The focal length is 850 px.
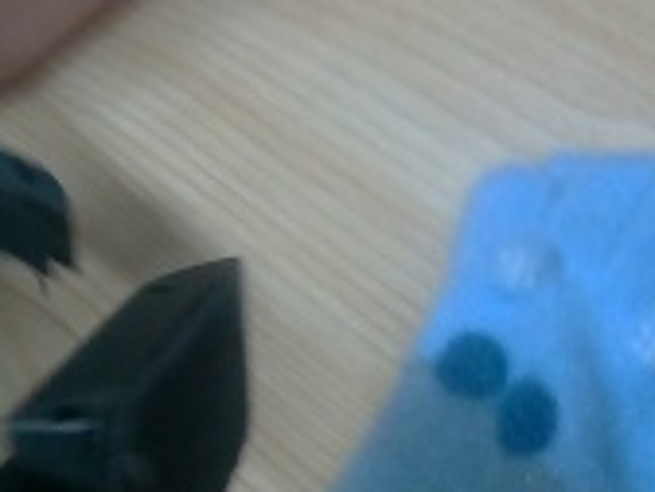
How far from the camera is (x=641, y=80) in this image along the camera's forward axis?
199mm

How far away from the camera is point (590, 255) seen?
6.59 inches

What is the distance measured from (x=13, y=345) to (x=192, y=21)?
10.9 cm

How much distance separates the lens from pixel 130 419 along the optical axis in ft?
0.233

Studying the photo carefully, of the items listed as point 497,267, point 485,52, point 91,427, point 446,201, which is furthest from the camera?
point 485,52

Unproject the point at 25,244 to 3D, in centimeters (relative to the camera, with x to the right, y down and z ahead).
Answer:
(-5.9, 0.0, 17.8)

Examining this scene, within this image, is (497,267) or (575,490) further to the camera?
(497,267)

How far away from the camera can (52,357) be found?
21.2 cm

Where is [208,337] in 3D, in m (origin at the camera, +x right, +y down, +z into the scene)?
(-0.012, 0.010, 0.091)

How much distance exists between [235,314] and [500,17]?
5.96 inches

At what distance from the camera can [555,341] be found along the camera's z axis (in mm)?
159

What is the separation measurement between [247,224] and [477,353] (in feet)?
0.249

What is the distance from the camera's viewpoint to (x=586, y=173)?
181 millimetres

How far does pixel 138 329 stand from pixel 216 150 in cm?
14.9

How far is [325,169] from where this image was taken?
0.216 m

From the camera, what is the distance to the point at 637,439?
0.472ft

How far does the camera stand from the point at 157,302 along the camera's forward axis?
0.095m

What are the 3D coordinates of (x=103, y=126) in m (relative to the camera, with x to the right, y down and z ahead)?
(-0.062, -0.033, 0.252)

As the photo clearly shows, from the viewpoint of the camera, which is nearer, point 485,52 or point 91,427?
point 91,427

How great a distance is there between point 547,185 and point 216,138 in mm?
95

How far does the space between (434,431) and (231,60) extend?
137 mm

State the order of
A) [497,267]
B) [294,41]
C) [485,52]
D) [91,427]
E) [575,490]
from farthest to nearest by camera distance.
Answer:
1. [294,41]
2. [485,52]
3. [497,267]
4. [575,490]
5. [91,427]

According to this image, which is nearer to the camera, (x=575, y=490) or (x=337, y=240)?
(x=575, y=490)
